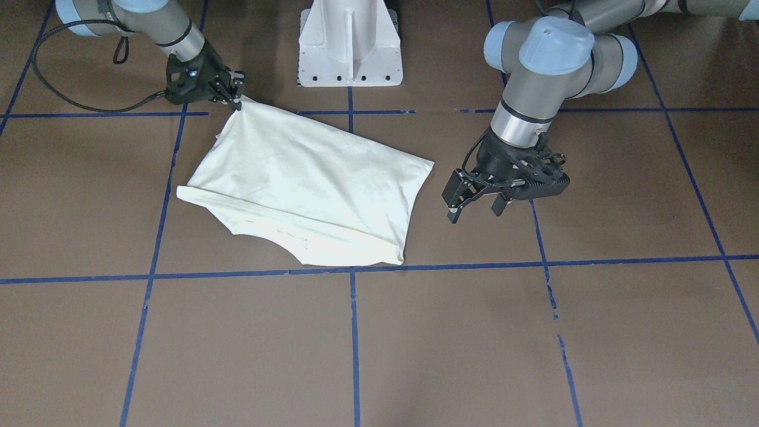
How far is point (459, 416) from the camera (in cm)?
72.8
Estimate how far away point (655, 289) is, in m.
0.845
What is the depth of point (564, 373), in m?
0.765
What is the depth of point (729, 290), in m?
0.849
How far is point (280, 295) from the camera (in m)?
0.808
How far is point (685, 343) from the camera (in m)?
0.806
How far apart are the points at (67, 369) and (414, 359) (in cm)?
62.6
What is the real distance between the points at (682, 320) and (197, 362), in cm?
94.4
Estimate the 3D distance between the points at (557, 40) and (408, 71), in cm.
63.1
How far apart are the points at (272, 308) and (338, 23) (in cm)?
65.1
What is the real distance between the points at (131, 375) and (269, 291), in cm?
27.5
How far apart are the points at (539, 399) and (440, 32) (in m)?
0.930
